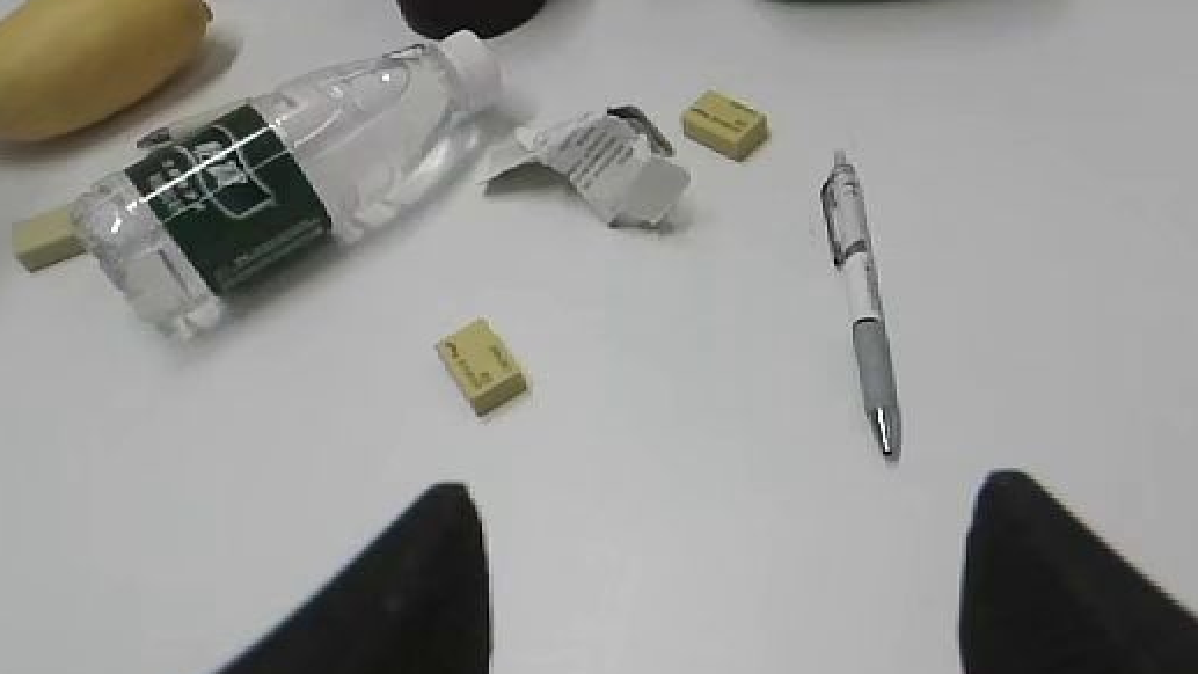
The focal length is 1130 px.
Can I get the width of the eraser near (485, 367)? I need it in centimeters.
My estimate is 2.2 cm.
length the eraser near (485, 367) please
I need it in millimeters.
34 mm or so.
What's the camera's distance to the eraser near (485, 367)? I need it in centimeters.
Roughly 41.8 cm from the viewpoint.
